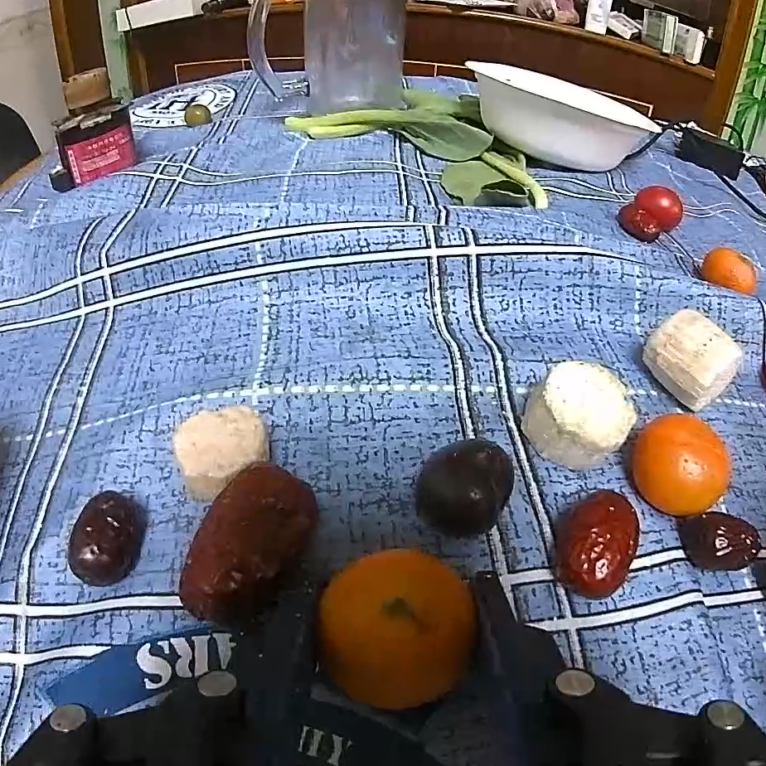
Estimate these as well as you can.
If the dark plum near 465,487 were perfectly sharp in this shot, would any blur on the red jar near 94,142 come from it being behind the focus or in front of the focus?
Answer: behind the focus
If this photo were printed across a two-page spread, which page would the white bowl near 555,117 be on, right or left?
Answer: right
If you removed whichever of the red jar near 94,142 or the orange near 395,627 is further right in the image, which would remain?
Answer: the red jar
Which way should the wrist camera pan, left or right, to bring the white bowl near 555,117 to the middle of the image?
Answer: right
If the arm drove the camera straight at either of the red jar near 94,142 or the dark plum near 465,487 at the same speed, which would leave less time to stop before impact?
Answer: the dark plum
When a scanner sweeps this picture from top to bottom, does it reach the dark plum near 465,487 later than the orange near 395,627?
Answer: no
